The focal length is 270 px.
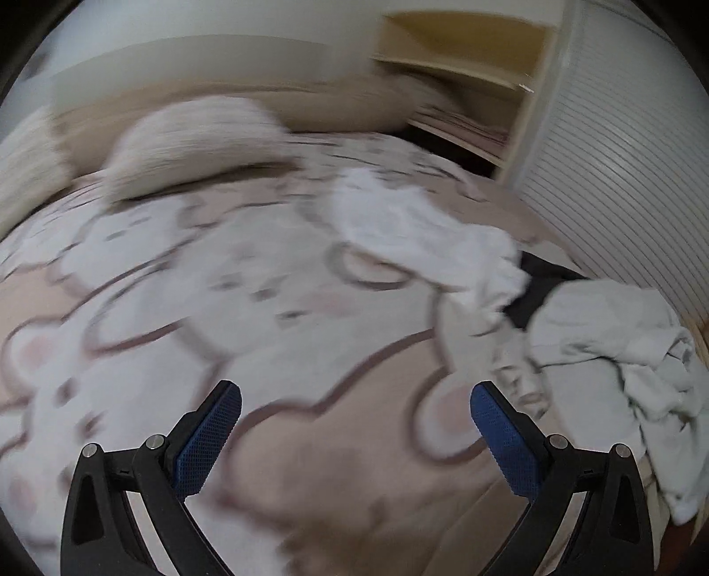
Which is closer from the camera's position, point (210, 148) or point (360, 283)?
point (360, 283)

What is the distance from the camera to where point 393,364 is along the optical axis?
22.5 centimetres

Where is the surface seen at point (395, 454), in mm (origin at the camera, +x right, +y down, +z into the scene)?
(27, 106, 169)

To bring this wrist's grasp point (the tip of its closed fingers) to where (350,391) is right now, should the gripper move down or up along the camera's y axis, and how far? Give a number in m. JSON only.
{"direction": "down", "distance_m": 0.030}

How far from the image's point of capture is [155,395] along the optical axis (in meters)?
0.154

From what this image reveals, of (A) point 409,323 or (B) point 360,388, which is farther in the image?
(A) point 409,323

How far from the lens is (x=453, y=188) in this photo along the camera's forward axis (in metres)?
0.577

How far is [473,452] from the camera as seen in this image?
17.5 cm

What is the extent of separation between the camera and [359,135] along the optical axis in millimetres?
760

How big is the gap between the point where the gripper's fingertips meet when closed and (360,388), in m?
0.080

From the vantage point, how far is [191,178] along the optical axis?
378 mm

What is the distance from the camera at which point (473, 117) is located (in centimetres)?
82.9

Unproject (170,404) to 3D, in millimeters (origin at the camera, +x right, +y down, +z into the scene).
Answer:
(-135, 73, 154)

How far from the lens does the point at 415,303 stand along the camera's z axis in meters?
0.286

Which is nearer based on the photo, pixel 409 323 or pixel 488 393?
pixel 488 393

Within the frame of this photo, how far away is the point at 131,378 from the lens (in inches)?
6.12

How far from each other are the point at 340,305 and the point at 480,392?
178mm

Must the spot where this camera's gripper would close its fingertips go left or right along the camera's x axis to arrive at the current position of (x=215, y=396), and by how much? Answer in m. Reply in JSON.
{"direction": "left", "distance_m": 0.054}

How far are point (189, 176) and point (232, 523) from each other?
1.602ft

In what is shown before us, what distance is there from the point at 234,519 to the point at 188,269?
0.239 metres

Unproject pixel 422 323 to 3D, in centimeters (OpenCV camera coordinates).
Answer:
(6.6, 2.0, 26.6)

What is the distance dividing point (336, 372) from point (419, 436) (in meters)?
0.082

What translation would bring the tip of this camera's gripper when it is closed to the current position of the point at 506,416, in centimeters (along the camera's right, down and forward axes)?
(5.0, 0.2, -5.2)

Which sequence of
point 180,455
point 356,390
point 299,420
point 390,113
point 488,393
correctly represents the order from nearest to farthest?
point 180,455 < point 488,393 < point 299,420 < point 356,390 < point 390,113

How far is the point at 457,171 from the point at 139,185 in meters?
0.712

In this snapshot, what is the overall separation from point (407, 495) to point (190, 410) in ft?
0.528

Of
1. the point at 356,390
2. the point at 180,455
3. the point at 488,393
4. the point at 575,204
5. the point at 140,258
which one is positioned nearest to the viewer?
the point at 180,455
